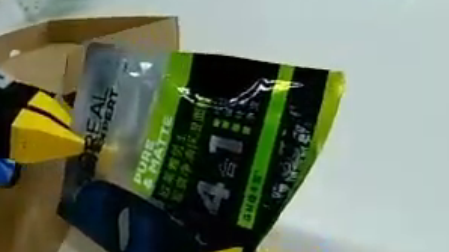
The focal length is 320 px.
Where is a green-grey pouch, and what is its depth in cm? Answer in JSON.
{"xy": [202, 157], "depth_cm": 14.1}
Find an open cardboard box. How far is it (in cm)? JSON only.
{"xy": [36, 210], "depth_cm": 21.4}
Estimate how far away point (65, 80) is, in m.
0.225
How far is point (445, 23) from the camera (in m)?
0.299
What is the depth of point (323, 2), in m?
0.379
